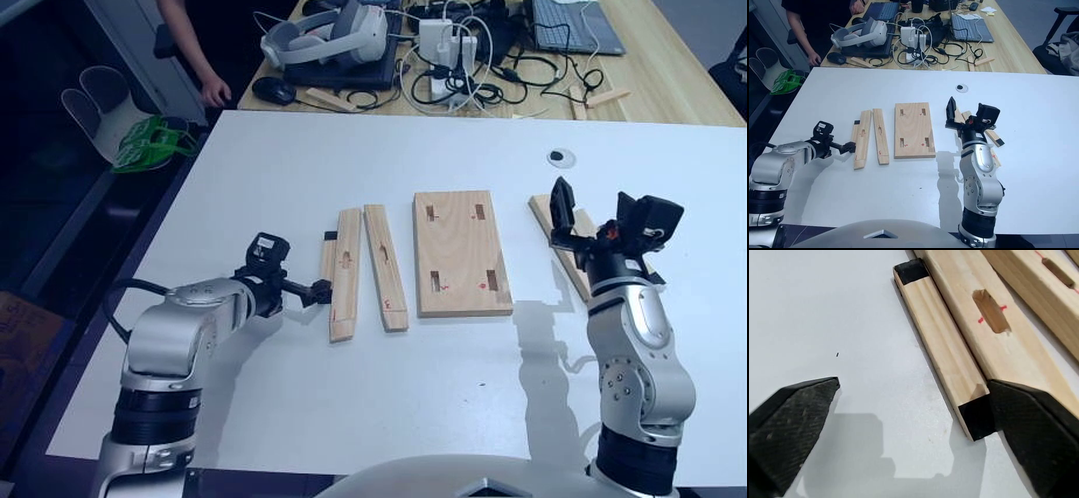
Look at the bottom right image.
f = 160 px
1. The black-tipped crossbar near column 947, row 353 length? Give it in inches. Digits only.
5.6
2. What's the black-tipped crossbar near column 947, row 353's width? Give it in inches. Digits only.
1.1
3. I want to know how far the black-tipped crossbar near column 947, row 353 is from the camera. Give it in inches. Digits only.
4.3
